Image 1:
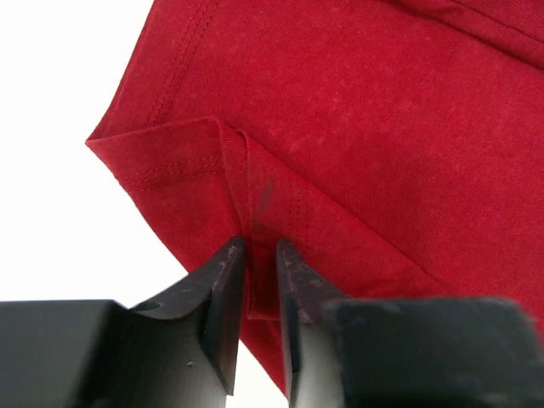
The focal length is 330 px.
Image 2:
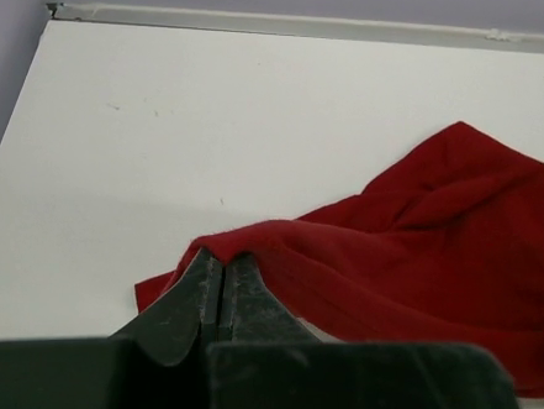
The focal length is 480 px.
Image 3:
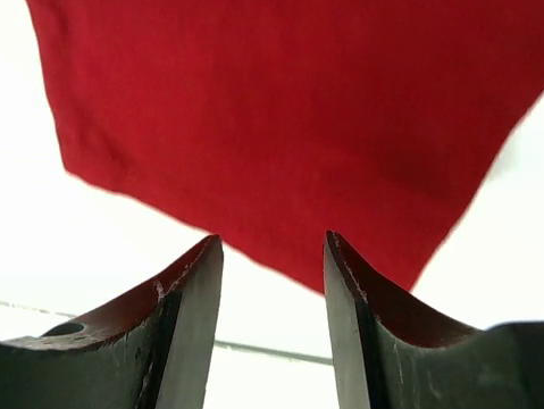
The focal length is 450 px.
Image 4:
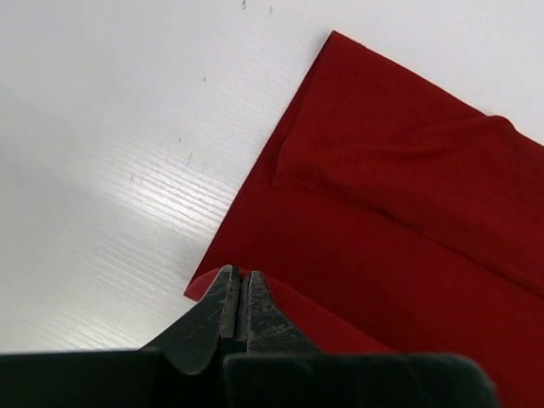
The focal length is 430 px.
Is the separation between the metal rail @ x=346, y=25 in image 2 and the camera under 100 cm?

yes

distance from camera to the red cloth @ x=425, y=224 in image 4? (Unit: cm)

Estimated at 29.4 cm.

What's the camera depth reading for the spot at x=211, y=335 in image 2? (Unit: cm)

Approximately 8.2 cm.

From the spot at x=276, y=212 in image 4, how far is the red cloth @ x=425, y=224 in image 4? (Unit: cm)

Approximately 10.2 cm.

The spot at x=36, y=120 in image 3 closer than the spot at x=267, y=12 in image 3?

no

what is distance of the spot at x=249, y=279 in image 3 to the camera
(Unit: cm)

25.5 cm.

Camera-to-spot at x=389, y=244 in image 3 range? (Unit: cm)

Estimated at 20.2 cm.

